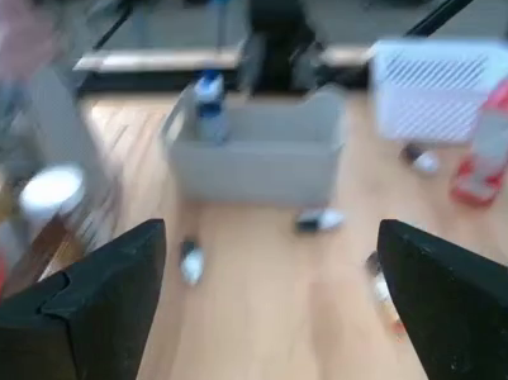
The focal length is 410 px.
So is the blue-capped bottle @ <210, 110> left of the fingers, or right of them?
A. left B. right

A. left

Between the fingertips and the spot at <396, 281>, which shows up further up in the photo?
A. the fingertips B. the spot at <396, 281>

A. the fingertips

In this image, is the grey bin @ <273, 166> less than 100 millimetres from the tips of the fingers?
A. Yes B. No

B. No

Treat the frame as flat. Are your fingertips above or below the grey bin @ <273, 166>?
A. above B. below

B. below

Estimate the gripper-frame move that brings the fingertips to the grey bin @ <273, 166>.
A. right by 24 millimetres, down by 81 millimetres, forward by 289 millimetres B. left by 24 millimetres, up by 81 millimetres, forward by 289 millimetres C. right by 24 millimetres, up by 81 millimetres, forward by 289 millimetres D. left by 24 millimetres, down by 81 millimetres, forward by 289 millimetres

A. right by 24 millimetres, down by 81 millimetres, forward by 289 millimetres

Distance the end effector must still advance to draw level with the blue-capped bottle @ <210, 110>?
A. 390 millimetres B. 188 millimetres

A. 390 millimetres

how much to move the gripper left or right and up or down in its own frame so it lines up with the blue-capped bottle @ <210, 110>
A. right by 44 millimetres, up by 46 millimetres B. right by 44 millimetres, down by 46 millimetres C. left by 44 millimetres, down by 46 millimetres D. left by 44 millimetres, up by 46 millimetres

C. left by 44 millimetres, down by 46 millimetres

